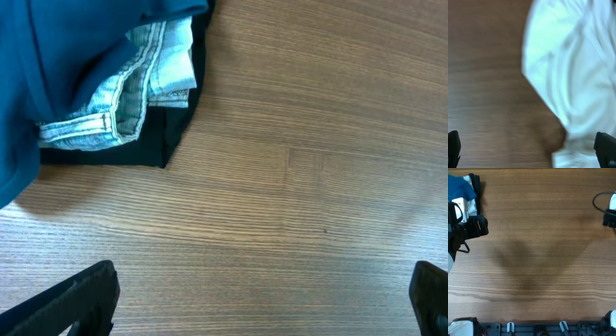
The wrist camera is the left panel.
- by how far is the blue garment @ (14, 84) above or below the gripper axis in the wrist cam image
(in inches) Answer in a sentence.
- Offset is 1.7 inches up.
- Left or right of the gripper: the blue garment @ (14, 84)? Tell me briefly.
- My answer: left.
